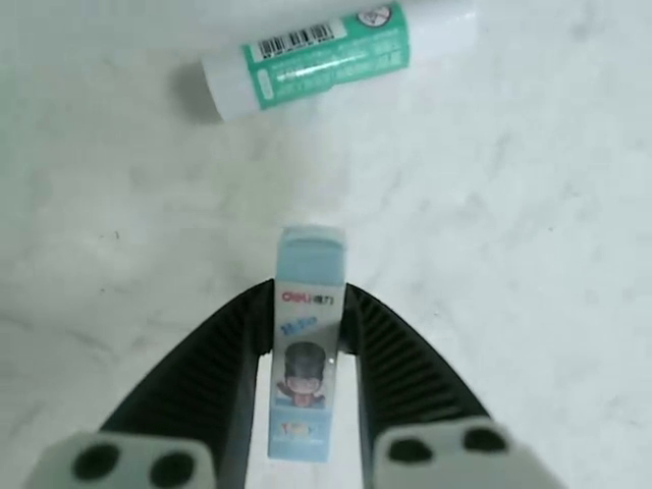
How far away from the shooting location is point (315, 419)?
0.130m

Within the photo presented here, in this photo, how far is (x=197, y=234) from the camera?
6.59 inches

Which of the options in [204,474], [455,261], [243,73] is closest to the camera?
[204,474]

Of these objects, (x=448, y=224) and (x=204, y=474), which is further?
(x=448, y=224)

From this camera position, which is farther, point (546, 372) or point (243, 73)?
point (546, 372)

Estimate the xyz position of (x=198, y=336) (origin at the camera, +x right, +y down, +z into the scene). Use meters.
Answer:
(-0.032, 0.021, 0.108)

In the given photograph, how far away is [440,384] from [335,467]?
0.116m

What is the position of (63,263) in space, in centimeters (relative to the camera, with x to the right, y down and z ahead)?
(-9.7, 0.7, 16.5)

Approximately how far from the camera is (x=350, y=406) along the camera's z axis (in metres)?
0.184

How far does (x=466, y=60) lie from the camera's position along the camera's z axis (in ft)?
0.588

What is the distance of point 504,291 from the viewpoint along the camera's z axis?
0.190 metres

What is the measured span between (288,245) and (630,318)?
0.533 ft

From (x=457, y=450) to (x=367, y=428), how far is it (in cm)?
1.8

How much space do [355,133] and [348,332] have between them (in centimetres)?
8.0

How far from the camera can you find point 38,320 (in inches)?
6.54

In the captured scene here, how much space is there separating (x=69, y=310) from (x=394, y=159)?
13.2cm

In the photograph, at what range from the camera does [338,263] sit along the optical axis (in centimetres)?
11.7

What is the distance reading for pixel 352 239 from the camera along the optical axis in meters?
0.180

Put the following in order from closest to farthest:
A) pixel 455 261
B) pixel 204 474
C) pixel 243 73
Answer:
pixel 204 474 < pixel 243 73 < pixel 455 261

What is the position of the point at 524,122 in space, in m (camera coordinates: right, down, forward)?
(0.076, -0.049, 0.184)

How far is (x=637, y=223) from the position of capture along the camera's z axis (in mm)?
192

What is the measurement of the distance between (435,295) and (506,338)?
0.037 m

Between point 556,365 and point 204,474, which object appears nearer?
point 204,474
